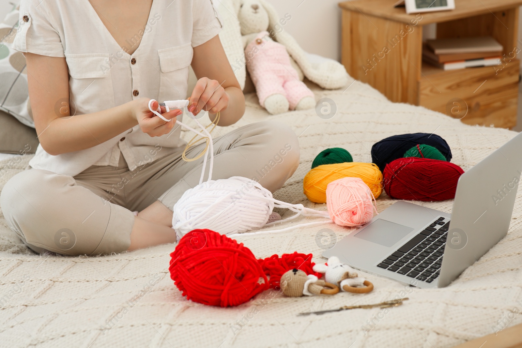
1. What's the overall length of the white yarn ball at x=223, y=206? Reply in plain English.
Somewhere around 17 centimeters.
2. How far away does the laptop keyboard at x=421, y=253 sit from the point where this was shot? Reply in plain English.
111 centimeters from the camera.
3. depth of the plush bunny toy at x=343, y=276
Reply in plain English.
Estimated at 104 centimeters.
